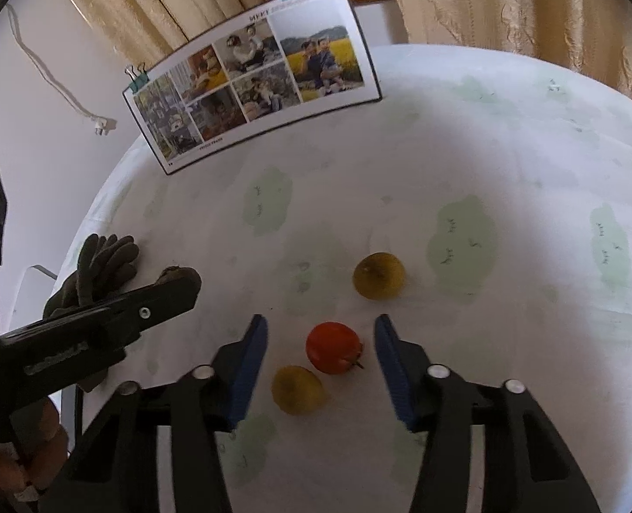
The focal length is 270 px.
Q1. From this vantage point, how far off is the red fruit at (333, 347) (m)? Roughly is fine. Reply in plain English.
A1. Its depth is about 0.12 m.

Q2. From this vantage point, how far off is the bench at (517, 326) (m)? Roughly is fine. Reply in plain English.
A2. Its depth is about 0.11 m.

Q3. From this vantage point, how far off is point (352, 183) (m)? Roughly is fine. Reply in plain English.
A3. Its depth is about 0.20 m.

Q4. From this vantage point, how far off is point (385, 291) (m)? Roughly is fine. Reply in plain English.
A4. Its depth is about 0.14 m.

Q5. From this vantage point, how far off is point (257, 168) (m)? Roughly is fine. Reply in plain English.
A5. Its depth is about 0.25 m.

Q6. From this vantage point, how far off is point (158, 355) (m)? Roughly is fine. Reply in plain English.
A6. Its depth is about 0.18 m.

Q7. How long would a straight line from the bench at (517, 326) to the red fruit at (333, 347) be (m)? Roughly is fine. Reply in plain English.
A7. ~0.10 m

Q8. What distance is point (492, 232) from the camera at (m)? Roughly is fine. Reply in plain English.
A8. I'd say 0.14 m.

